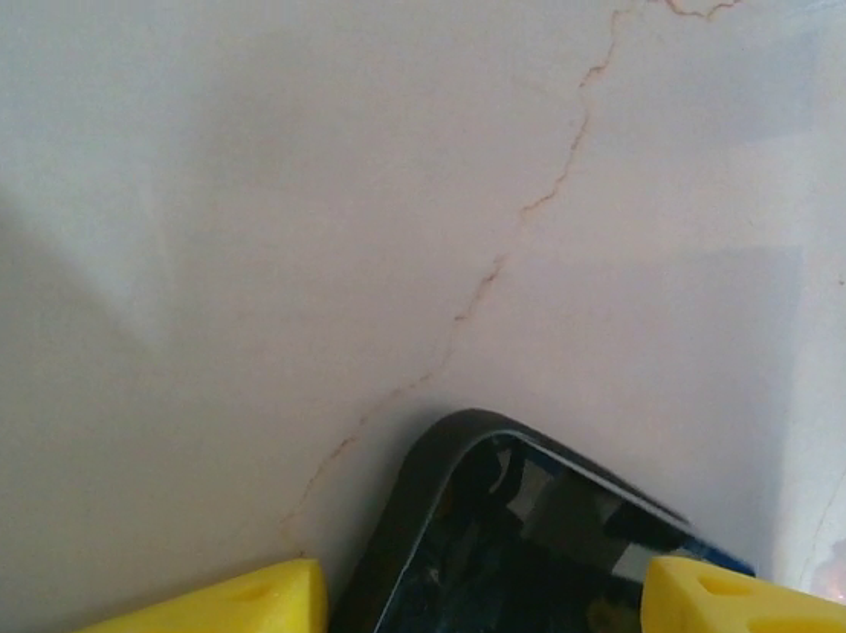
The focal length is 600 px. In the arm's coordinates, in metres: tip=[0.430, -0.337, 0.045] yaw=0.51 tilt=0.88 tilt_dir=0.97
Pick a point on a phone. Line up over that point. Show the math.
Phone: at (486, 613)
Spot straight below the gripper: (445, 571)
Error right in the picture ≈ 0.010 m
Error up in the picture ≈ -0.011 m
Picture right, in the arm's axes = (cos(yaw), sin(yaw)) = (cos(0.51), sin(0.51)) = (0.873, 0.488)
Picture up, in the arm's axes = (-sin(yaw), cos(yaw)) = (-0.488, 0.873)
Move = error right · picture right + error up · picture up = 0.010 · (0.873, 0.488) + (-0.011) · (-0.488, 0.873) = (0.014, -0.005) m
New position = tip + move = (0.430, -0.337) + (0.014, -0.005) = (0.444, -0.342) m
Distance to move = √(0.014² + (-0.005)²) = 0.015 m
Lined up to begin with (within 0.02 m)? 0.015 < 0.02, so yes
